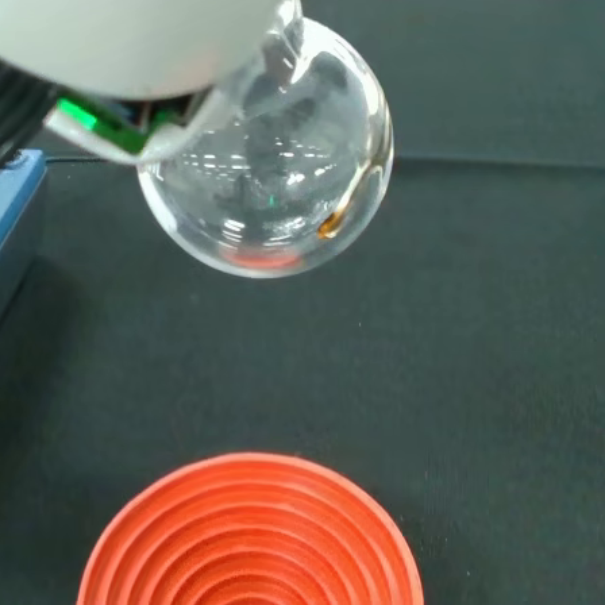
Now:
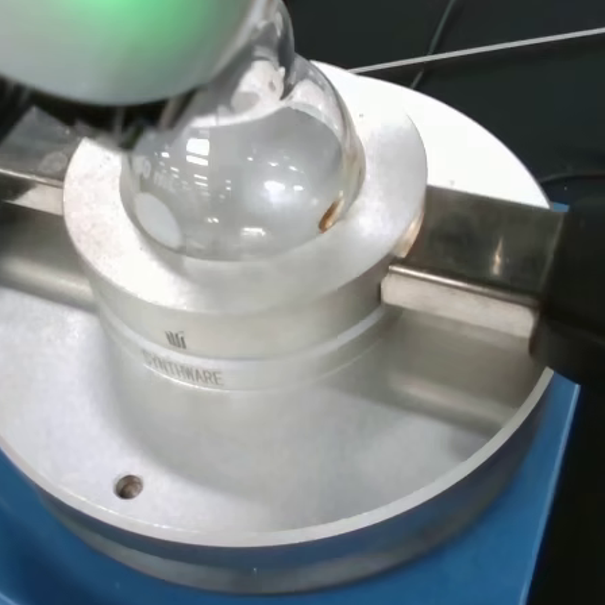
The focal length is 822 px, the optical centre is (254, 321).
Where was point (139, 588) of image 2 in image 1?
out of view
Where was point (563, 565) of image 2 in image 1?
[30, 364]
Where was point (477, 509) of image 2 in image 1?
out of view
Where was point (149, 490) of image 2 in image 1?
out of view
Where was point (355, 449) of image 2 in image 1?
out of view
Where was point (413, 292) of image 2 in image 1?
out of view
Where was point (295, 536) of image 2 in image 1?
out of view
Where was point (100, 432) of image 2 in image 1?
out of view
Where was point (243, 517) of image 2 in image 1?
out of view
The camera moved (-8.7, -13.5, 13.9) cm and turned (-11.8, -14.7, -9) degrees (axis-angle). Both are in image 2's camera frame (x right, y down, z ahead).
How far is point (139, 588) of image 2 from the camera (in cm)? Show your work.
Match in image 1: out of view, so can't triangulate
Depth by eye ≈ 18.4 cm
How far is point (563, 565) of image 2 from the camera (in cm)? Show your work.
Match in image 1: (30, 364)
Lens distortion: small
Without the rotation = (30, 364) rotated by (11.8, 14.7, 9) degrees = (254, 176)
Disparity in y = 176 - 565 = -389 px
Pixels from centre = 176 - 321 = -145 px
Depth = (focal length * move down - pixels from centre * move ahead) / disparity = (822 * (-13.5) - (-145) * 13.9) / (-389) = (-11097 - (-2015.5)) / (-389) = -9081.5 / (-389) = 23.3 cm
